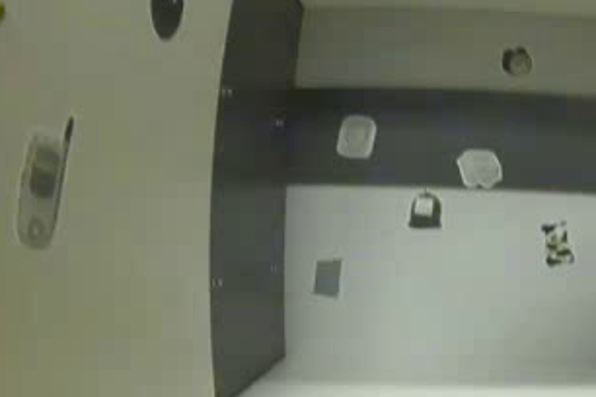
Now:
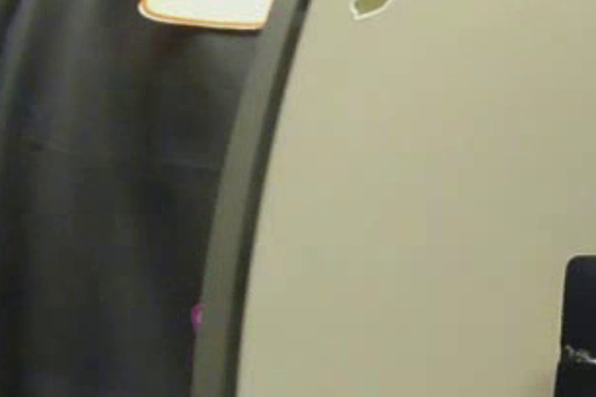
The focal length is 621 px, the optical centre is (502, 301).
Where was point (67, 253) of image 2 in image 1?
hidden
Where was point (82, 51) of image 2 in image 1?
out of view
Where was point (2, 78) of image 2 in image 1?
hidden
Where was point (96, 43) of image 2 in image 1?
out of view
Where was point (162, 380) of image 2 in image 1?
hidden
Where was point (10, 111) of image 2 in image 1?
hidden
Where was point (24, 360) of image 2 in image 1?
hidden
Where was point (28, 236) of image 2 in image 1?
hidden
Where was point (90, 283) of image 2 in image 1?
hidden
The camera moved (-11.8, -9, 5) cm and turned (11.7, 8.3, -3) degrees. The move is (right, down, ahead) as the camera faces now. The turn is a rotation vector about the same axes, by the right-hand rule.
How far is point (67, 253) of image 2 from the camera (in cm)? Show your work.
Same point in image 1: hidden, so can't triangulate
Depth by eye ≈ 51.5 cm
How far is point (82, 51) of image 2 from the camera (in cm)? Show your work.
Same point in image 1: out of view, so can't triangulate
Depth by eye ≈ 50.4 cm
